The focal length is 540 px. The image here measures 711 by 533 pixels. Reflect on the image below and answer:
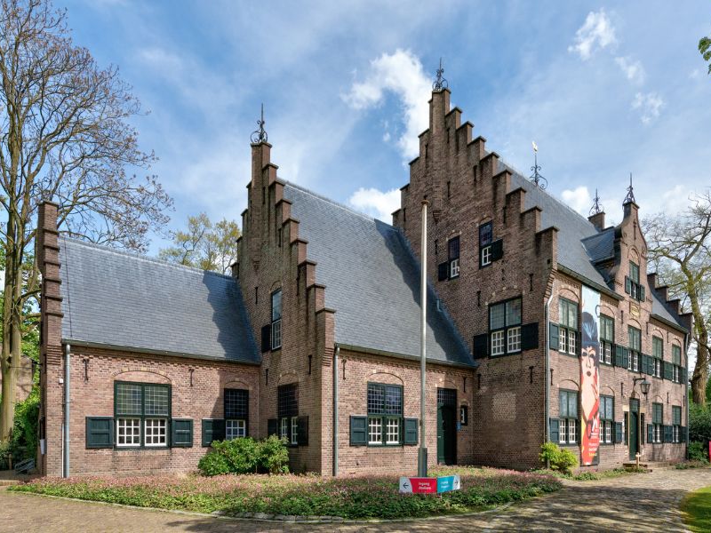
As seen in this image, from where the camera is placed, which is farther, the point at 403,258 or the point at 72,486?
the point at 403,258

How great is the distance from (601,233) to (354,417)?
16656 millimetres

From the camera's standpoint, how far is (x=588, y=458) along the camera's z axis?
20.6 meters

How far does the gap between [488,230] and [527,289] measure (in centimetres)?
327

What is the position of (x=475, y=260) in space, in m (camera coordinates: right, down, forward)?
(5.02, -0.25, 22.50)

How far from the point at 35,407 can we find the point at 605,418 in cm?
2336

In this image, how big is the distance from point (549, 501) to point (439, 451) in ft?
23.9

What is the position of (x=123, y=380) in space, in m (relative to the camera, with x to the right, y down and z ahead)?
(-7.28, 3.60, 17.58)

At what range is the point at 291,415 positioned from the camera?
62.1 ft

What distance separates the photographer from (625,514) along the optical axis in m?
11.7

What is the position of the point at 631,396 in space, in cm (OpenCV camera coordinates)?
(1302, 614, 2491)

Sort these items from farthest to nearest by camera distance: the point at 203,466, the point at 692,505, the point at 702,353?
1. the point at 702,353
2. the point at 203,466
3. the point at 692,505

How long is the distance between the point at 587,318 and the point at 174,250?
30063mm

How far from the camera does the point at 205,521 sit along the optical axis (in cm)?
1076

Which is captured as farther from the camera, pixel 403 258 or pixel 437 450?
pixel 403 258

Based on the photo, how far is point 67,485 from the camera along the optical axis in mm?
14312

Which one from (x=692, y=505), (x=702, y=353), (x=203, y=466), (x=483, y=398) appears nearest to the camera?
(x=692, y=505)

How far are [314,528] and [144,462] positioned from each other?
9.38m

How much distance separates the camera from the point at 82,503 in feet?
42.1

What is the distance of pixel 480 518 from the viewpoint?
1115 cm

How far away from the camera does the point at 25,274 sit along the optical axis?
34.2 meters

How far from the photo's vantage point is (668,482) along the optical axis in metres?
18.0

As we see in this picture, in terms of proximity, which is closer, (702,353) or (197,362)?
(197,362)
